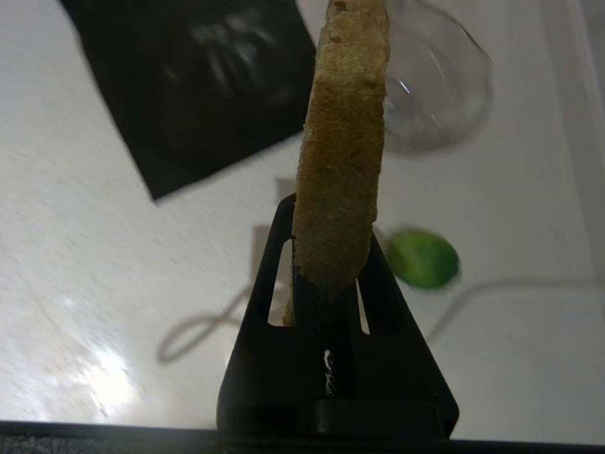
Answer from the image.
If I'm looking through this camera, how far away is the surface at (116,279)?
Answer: The distance from the camera to the surface at (116,279) is 392 mm.
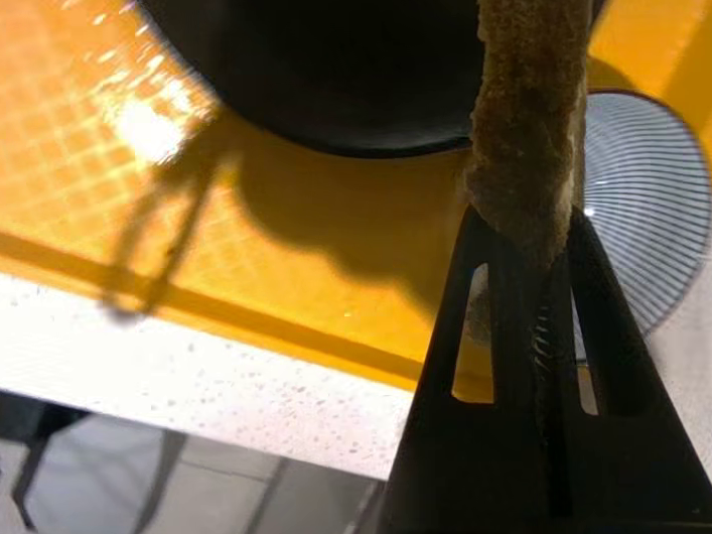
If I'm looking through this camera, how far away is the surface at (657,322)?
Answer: The distance from the camera to the surface at (657,322) is 268 mm.
